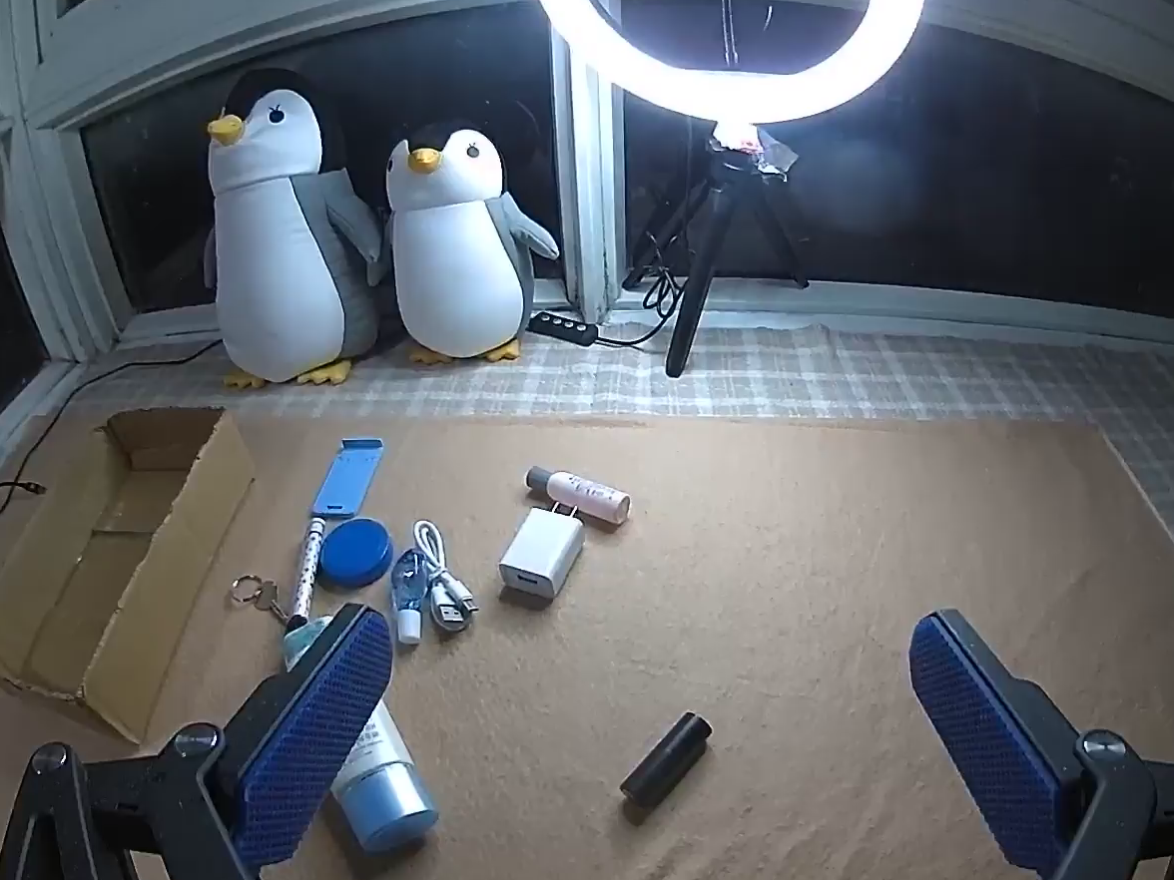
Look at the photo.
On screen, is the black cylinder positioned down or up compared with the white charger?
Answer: down
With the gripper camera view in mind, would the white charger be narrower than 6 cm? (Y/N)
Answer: Y
